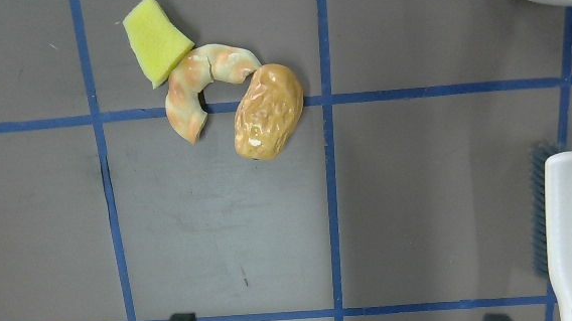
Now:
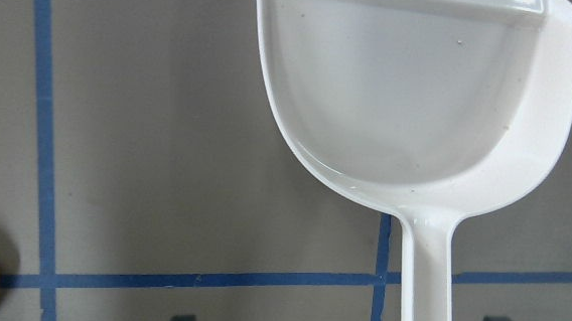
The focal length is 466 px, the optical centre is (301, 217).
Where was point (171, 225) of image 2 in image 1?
[405, 52]
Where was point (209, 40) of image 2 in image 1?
out of view
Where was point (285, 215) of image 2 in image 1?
[487, 36]
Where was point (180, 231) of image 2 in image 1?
[411, 56]
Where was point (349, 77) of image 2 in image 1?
out of view
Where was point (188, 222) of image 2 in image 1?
[416, 49]
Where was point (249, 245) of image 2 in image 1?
[461, 62]
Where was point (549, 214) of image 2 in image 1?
out of view
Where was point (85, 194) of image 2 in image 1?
[348, 34]
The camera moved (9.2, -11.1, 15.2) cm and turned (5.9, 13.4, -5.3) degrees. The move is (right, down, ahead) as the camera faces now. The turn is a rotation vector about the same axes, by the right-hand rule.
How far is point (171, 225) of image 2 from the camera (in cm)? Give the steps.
Match in image 1: (405, 52)
Lens distortion: small
Without the rotation = (405, 52) rotated by (-5.9, -13.4, 5.3) degrees = (305, 113)
Shift in x = 305 - 171 = 134 px
Pixels from centre = 305 - 301 = 4 px
Depth = (focal length · move right - pixels from centre · move ahead) / shift = (466 · 9.2 - 4 · 15.2) / 134 = (4287.2 - 60.8) / 134 = 4226.4 / 134 = 31.5 cm
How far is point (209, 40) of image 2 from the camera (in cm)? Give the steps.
Match in image 1: out of view, so can't triangulate
Depth by eye ≈ 30.8 cm
